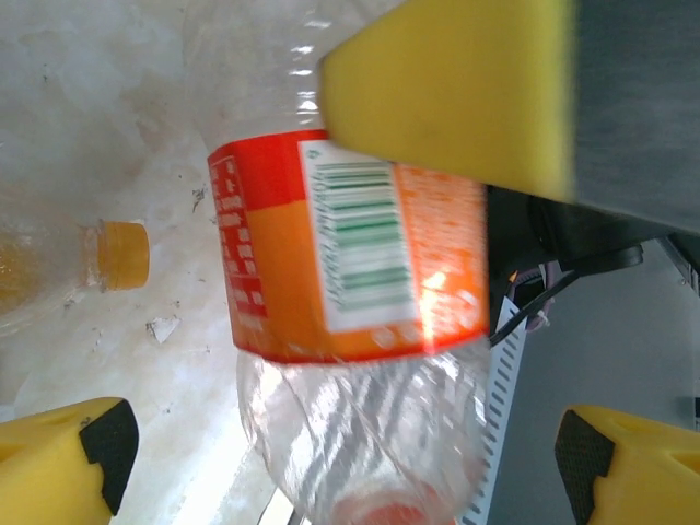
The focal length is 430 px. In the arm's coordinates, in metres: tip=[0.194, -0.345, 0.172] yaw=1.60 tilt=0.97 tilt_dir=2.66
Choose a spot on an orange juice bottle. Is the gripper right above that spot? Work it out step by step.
Orange juice bottle: pixel (51, 257)
Where the gripper would land: (316, 422)
Offset right in the picture ≈ -0.062 m
Offset up in the picture ≈ 0.070 m
Picture right, in the arm's axes = (cos(yaw), sin(yaw)) = (cos(1.60), sin(1.60)) = (-0.029, 1.000)
Picture up, in the arm's axes = (-sin(yaw), cos(yaw)) = (-1.000, -0.029)
Move = offset right * picture right + offset up * picture up = -0.062 * (-0.029, 1.000) + 0.070 * (-1.000, -0.029) = (-0.068, -0.064) m
New position = tip + move = (0.194, -0.345) + (-0.068, -0.064) = (0.126, -0.409) m
Distance to move = sqrt((-0.068)^2 + (-0.064)^2) = 0.093 m
Lined up (within 0.02 m)? 0.093 >= 0.02, so no
